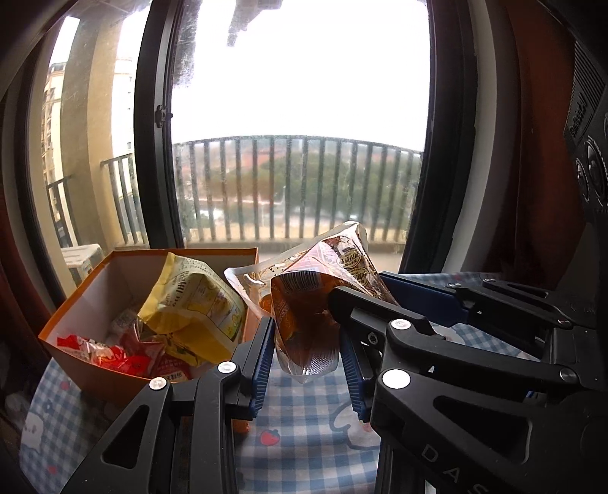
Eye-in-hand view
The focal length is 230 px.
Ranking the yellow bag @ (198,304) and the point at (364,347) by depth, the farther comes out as the yellow bag @ (198,304).
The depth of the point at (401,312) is 8.3 centimeters.
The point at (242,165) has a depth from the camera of 55.0 centimeters.
